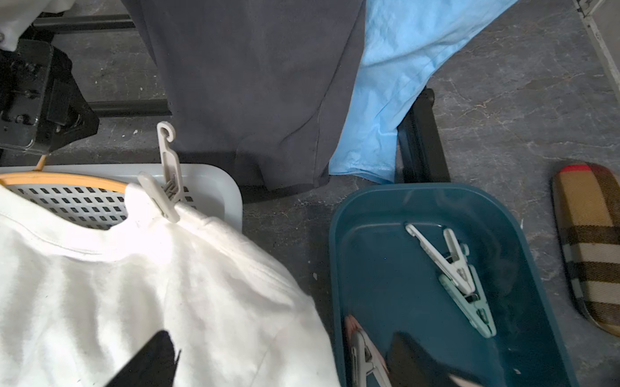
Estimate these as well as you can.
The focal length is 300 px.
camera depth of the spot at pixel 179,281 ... 0.202 meters
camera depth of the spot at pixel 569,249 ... 0.325 meters
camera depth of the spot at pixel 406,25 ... 0.237 meters
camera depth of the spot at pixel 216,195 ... 0.233 meters
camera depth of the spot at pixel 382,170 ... 0.357 meters
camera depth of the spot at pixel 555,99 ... 0.419 meters
